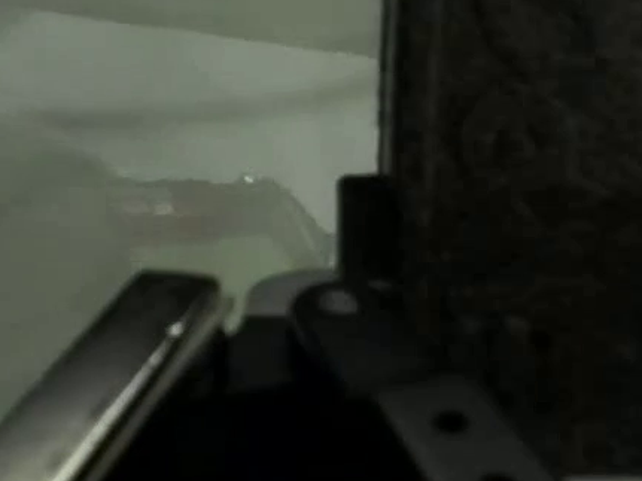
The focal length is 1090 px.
[request] Which is nearer to the camera, would you say: point (441,183) or point (20,443)?
[reply] point (20,443)
[request] Estimate the camera's range to point (411,201). (in millimeters) Just the number.
[reply] 166
[request] Estimate how far point (414,283) lies from the oblong black felt-like eraser at (583,14) in the physical scene. (in millimeters) Just the number.
[reply] 48
[request] What is the depth value of the oblong black felt-like eraser at (583,14)? (in millimeters) Just the number.
[reply] 159
